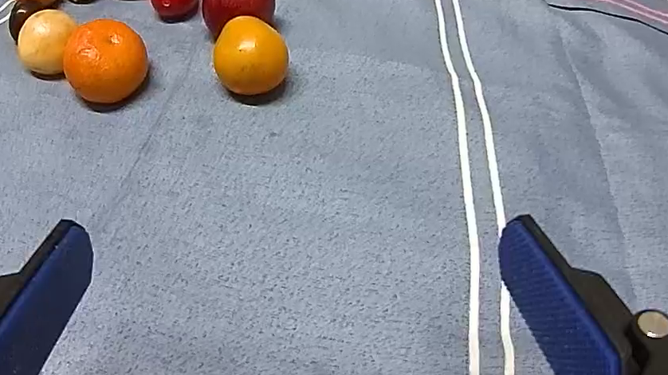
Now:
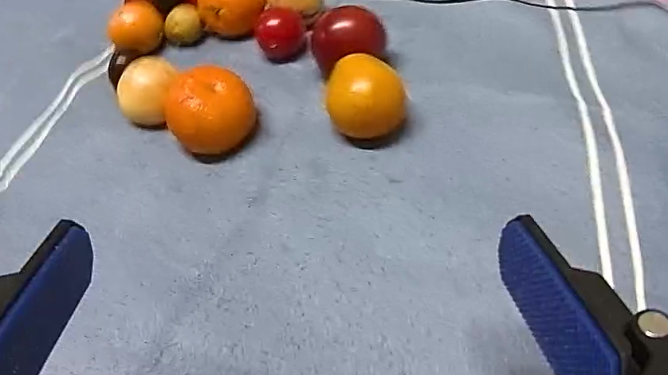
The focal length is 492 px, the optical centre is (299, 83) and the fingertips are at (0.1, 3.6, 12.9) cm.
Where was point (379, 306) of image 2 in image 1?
[259, 247]
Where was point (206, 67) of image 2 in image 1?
[104, 20]
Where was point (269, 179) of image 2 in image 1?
[157, 129]
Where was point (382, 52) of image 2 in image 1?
[269, 17]
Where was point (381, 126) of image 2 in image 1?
[264, 84]
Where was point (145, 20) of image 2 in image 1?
out of view
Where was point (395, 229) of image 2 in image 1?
[275, 179]
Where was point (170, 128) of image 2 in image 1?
[67, 78]
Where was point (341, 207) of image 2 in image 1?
[225, 157]
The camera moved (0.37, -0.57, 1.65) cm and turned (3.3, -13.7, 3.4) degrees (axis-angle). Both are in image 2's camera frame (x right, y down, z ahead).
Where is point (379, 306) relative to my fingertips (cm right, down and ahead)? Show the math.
Match in image 1: (259, 247)
Lens distortion: too large to triangulate
Depth by eye ≈ 15.9 cm
Right of the camera ≈ 2.8 cm
Down from the camera ≈ 7.9 cm
From the fingertips = (right, down, depth) - fingertips = (2.8, 7.9, 15.9) - (0.1, 3.6, 12.9) = (2.7, 4.3, 3.0) cm
Is that point where the fingertips would close? no
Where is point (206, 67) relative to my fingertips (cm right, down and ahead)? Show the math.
Match in image 1: (104, 20)
Lens distortion: too large to triangulate
Depth by eye ≈ 24.3 cm
Right of the camera = (x - centre x) · depth / focal length = (206 - 299) · 24.3 / 492 = -4.6 cm
Down from the camera = (y - centre y) · depth / focal length = (67 - 83) · 24.3 / 492 = -0.8 cm
From the fingertips = (right, down, depth) - fingertips = (-4.6, -0.8, 24.3) - (0.1, 3.6, 12.9) = (-4.7, -4.4, 11.4) cm
Is that point where the fingertips would close? no
